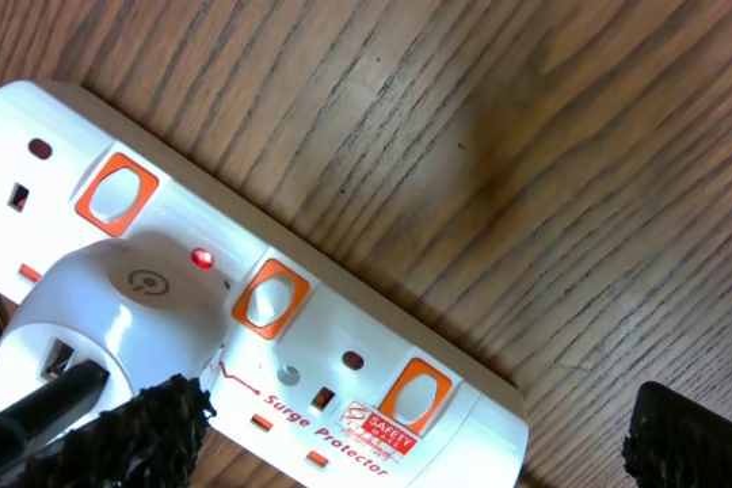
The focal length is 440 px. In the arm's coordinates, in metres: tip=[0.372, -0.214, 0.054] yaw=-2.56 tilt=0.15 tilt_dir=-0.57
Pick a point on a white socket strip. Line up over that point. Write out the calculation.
White socket strip: pixel (351, 399)
Spot straight below the gripper: (433, 291)
Error right in the image ≈ -0.024 m
Error up in the image ≈ -0.026 m
Image right, in the arm's axes = (cos(yaw), sin(yaw)) = (cos(-2.56), sin(-2.56)) = (-0.836, -0.549)
Image up, in the arm's axes = (-sin(yaw), cos(yaw)) = (0.549, -0.836)
Move = error right × image right + error up × image up = -0.024 × (-0.836, -0.549) + (-0.026) × (0.549, -0.836) = (0.006, 0.035) m
Goal = tip + move = (0.372, -0.214) + (0.006, 0.035) = (0.378, -0.179) m
Length of the move = √(0.006² + 0.035²) = 0.036 m
Already lined up (within 0.02 m)? 0.036 ≥ 0.02, so no
